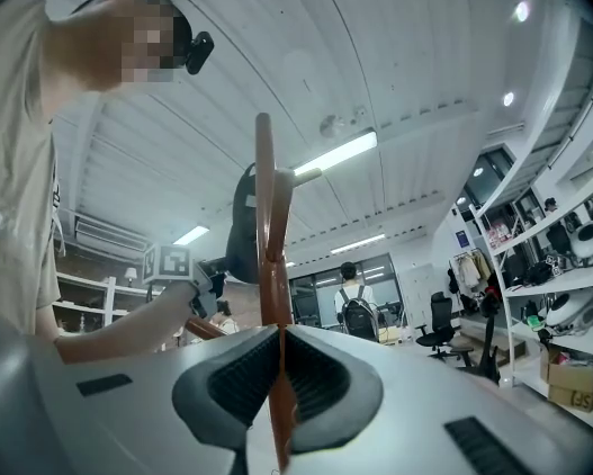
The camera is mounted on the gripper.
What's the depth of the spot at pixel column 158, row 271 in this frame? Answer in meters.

around 0.2 m

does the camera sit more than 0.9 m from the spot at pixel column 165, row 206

yes

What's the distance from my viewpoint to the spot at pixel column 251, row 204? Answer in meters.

around 0.4 m

